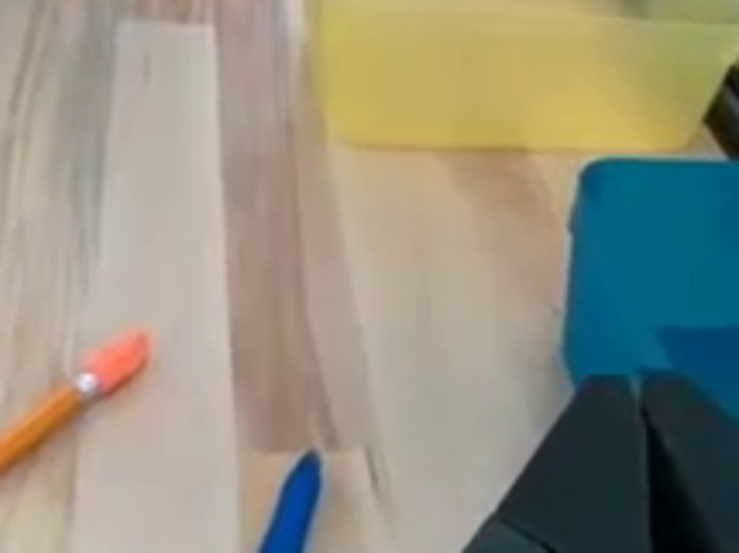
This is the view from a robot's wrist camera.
Would you say pixel column 259, row 434 or pixel column 726, row 60 is farther from the camera?
Pixel column 726, row 60.
Would you say pixel column 696, row 39 or pixel column 238, row 32 is farther from the camera?
Pixel column 238, row 32.
What's the camera depth reading for pixel column 489, row 173? No need to be exact.
461 mm.
What is the depth value of pixel column 658, row 125? No need to be exact.
480 mm.
what depth is pixel column 616, row 73 at
No need to be exact.
458 mm.
